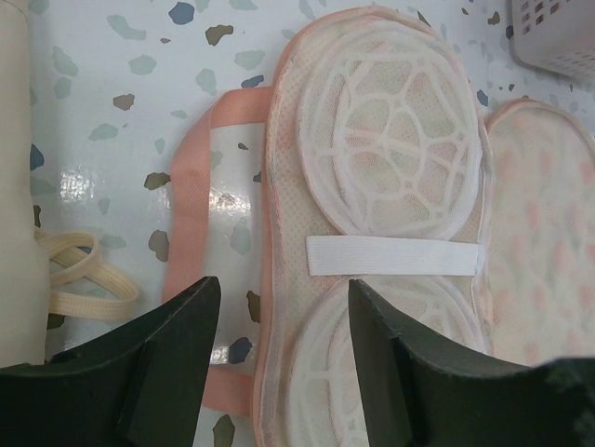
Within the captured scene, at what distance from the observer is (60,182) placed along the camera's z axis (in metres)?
0.175

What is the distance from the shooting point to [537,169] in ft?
1.080

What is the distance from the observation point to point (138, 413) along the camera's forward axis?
73 mm

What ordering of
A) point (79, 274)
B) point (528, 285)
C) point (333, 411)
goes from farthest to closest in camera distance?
point (528, 285), point (333, 411), point (79, 274)

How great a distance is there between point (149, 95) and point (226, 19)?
0.069 m

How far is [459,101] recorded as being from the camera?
26.0cm

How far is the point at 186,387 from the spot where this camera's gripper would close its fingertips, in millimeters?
55

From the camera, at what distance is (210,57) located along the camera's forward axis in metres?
0.211

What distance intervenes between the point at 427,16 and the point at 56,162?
0.928 feet

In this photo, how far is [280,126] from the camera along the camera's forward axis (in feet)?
0.665

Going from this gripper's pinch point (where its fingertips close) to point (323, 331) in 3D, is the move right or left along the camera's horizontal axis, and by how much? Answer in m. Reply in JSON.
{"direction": "right", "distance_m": 0.019}

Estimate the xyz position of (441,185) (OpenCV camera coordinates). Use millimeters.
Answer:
(100, -30, 264)

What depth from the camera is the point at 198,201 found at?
186mm

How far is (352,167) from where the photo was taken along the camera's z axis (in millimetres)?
240

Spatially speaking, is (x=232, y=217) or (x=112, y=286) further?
(x=232, y=217)

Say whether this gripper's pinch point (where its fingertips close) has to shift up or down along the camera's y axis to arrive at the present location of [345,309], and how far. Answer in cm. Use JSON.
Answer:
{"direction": "down", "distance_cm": 2.5}

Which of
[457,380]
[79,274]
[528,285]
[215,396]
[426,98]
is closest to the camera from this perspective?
[457,380]

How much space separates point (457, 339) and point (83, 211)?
0.799ft

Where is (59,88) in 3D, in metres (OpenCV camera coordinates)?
(-0.122, -0.069, 0.178)

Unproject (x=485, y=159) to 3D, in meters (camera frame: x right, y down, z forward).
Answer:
(0.138, -0.050, 0.272)

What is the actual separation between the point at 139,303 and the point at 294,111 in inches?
5.24

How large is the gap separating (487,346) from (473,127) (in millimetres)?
159

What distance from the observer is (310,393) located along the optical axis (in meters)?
0.215

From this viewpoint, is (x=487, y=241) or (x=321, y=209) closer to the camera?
(x=321, y=209)

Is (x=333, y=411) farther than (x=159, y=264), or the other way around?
(x=333, y=411)

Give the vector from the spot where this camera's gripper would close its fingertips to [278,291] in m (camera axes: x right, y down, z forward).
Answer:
(-0.005, 0.010, 0.046)

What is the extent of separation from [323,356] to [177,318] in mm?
138
